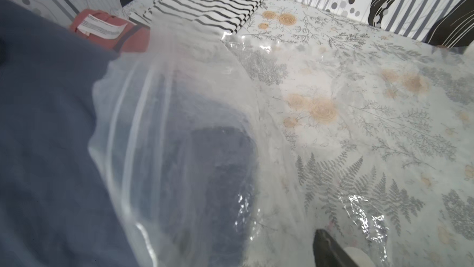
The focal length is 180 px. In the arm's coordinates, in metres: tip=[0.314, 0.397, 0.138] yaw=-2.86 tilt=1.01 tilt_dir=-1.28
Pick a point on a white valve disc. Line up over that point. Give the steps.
White valve disc: pixel (360, 257)
Going straight down, the gripper lands at: (254, 247)
Gap right in the image ≈ 0.113 m
Gap up in the image ≈ -0.008 m
Image right, in the arm's axes = (cos(yaw), sin(yaw)) = (cos(-2.86), sin(-2.86)) = (-0.961, -0.278)
Image up, in the arm's axes = (-sin(yaw), cos(yaw)) = (0.278, -0.961)
Move = gap right × image right + gap up × image up = 0.113 × (-0.961, -0.278) + (-0.008) × (0.278, -0.961) = (-0.111, -0.024) m
Goal = tip + move = (0.314, 0.397) + (-0.111, -0.024) = (0.203, 0.373) m
Distance to move = √((-0.111)² + (-0.024)²) = 0.114 m
Lined up before the move (within 0.02 m)? 0.114 ≥ 0.02, so no
